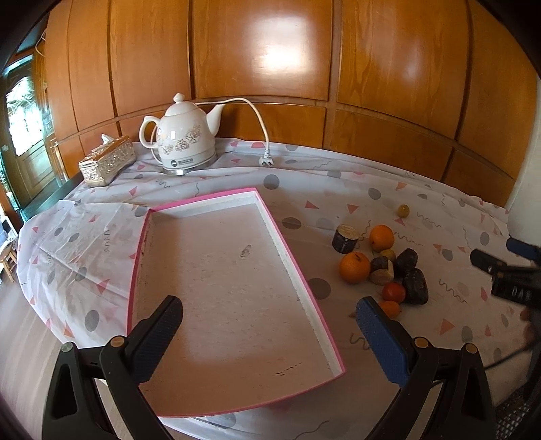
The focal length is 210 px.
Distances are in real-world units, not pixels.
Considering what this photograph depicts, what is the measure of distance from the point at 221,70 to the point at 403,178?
0.57 meters

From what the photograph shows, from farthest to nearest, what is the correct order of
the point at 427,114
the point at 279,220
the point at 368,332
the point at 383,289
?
the point at 427,114
the point at 279,220
the point at 383,289
the point at 368,332

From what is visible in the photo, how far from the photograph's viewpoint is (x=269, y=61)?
0.39 meters

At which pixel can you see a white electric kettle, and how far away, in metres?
[183,141], 0.412 metres

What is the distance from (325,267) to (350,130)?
400mm

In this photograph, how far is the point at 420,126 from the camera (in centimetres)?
38.9

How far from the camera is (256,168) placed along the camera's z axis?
408 millimetres

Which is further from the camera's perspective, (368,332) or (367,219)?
(367,219)

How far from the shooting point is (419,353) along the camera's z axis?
53 mm

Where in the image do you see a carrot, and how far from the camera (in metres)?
(391, 308), 0.197 metres

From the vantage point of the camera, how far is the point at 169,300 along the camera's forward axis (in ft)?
0.30

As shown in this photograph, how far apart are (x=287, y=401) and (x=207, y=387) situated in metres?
0.07

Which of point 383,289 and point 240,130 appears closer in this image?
point 383,289

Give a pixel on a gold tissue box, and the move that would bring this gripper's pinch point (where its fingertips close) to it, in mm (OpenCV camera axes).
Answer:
[107, 160], offset (-473, -254, 310)

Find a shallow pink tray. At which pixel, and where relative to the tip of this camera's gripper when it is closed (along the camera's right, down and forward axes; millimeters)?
[236,293], offset (-36, 31, 99)

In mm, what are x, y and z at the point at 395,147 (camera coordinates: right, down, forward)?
(344, -241, 452)

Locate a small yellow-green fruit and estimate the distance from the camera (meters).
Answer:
(403,211), 0.353 meters

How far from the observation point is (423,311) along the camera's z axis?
208 mm

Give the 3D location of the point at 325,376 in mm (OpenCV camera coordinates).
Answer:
(54, 132, 159)

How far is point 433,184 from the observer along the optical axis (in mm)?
457

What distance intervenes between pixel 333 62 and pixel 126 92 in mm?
683

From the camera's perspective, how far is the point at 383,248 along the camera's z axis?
27.2 cm
